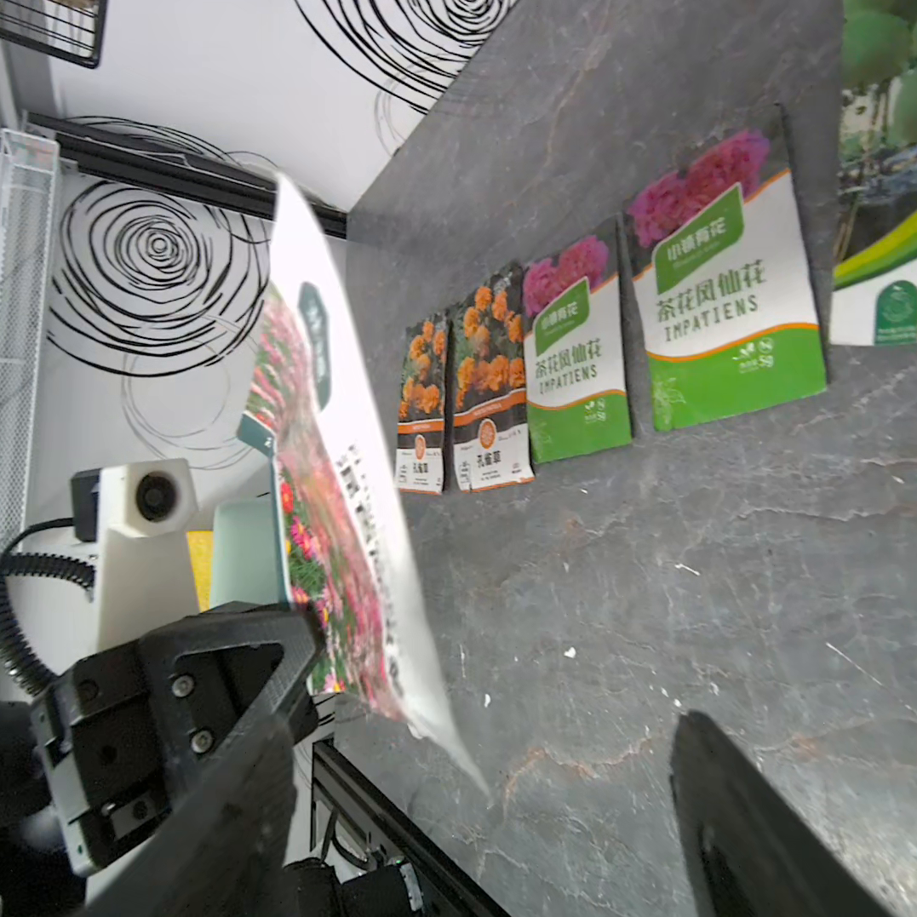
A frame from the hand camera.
Query: Which direction along the image's vertical axis must the gripper shift to point at the flower-field packet at (709, 229)? Reply in plain English.
Result: Move up in the image.
Query: How far must I push the gripper forward so the fingertips line up with the flower-field packet at (709, 229)? Reply in plain English.
Result: About 27 cm along the axis.
Query: how far sideways is the flower-field packet at (709, 229) from the tool tip
Reply in plain English.
Result: My estimate is 12 cm right.
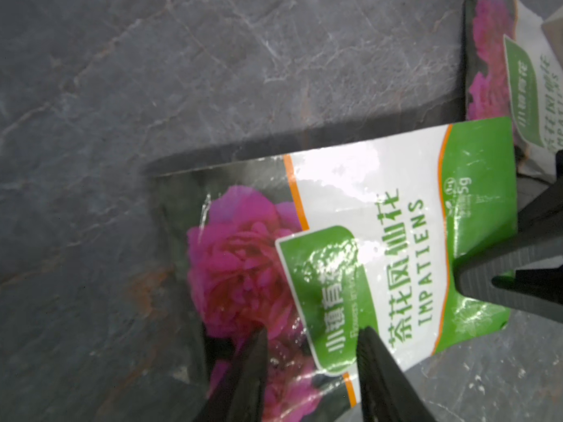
Query: Which direction along the image's vertical axis must the gripper shift to point at the green packet at (320, 242)? Reply in plain English.
Result: Move up in the image.
